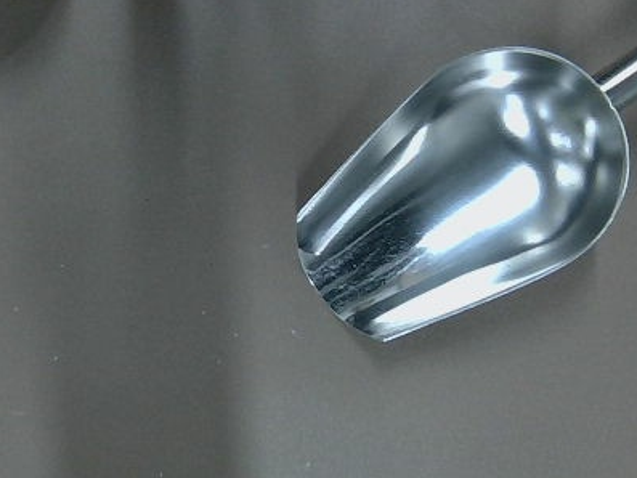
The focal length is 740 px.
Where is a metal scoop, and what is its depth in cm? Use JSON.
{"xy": [469, 194], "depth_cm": 31.8}
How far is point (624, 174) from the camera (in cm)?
29.9
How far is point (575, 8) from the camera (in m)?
0.341
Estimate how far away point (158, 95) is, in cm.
35.0
